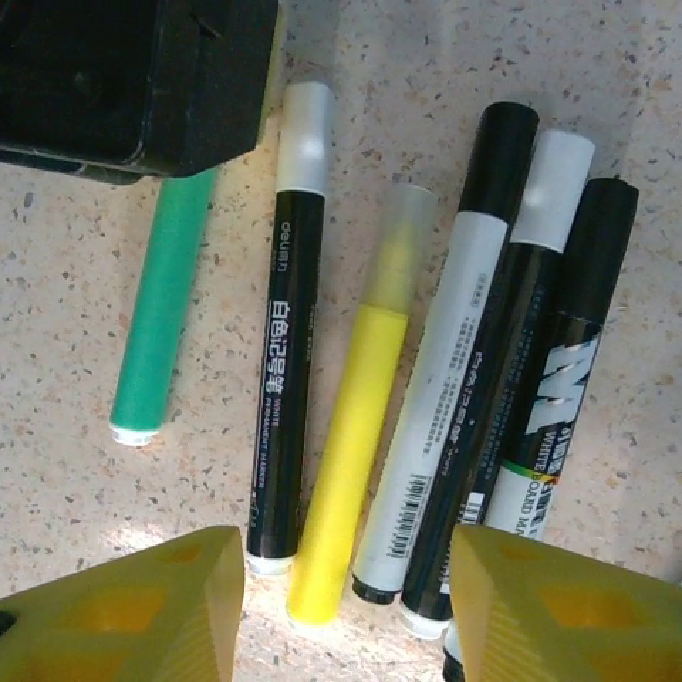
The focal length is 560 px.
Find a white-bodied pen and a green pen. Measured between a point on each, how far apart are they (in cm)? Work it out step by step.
White-bodied pen: at (442, 412), depth ≈ 15.3 cm
Green pen: at (165, 306), depth ≈ 16.9 cm
Difference across the image ≈ 8.7 cm
Depth difference = 16.9 - 15.3 = 1.6 cm
Straight-line distance = √(difference across the image² + depth difference²) = √(8.7² + 1.6²) = 8.8 cm
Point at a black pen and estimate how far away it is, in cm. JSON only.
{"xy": [276, 370], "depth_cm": 16.0}
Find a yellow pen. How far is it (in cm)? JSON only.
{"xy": [358, 426], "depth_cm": 15.9}
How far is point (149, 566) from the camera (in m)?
0.075
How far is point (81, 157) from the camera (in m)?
0.078
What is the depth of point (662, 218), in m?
0.155
